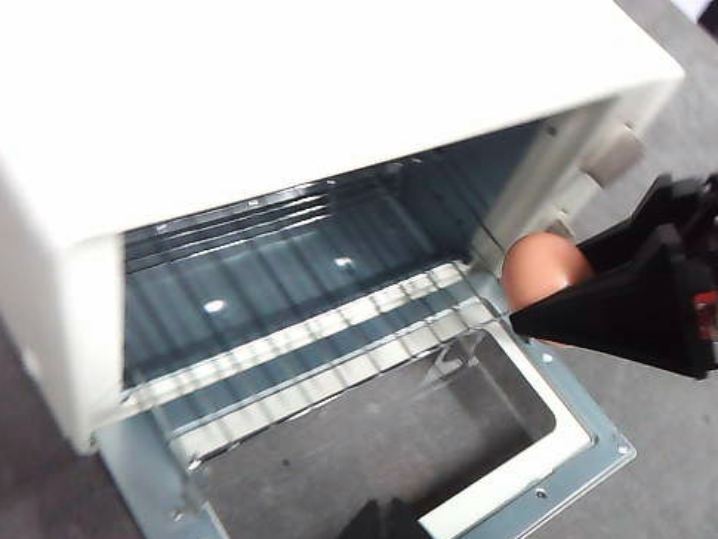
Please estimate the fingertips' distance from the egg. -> Approximately 0.240 m.
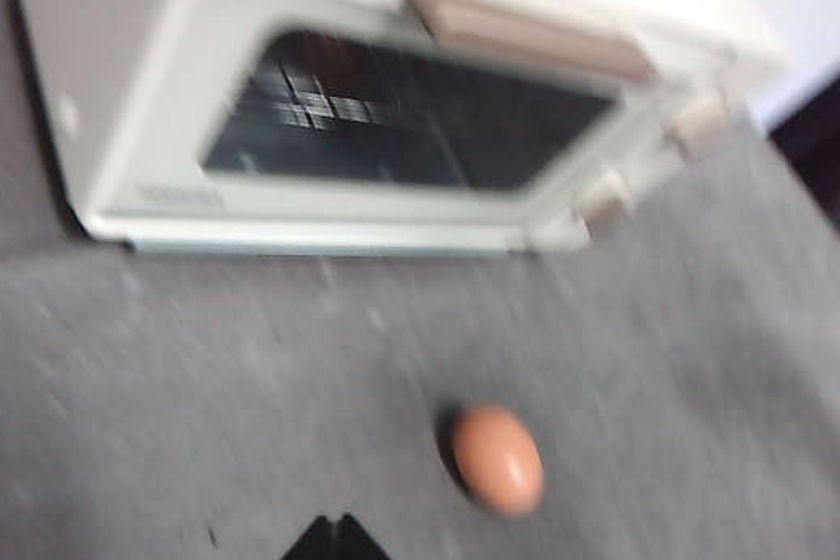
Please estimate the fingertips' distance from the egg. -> Approximately 0.281 m.
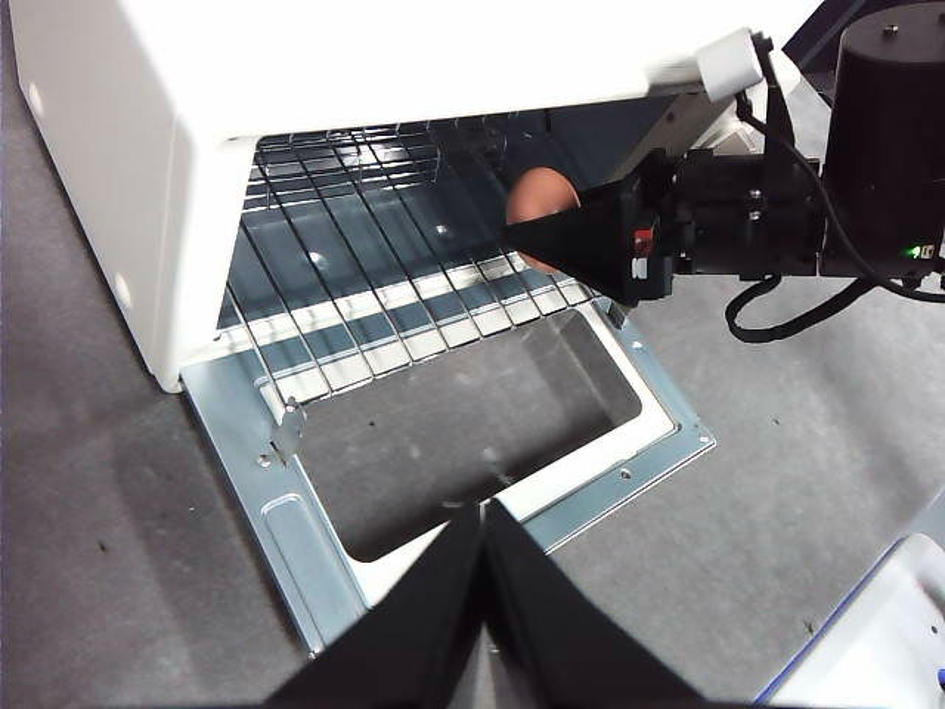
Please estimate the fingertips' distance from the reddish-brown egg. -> Approximately 0.278 m.
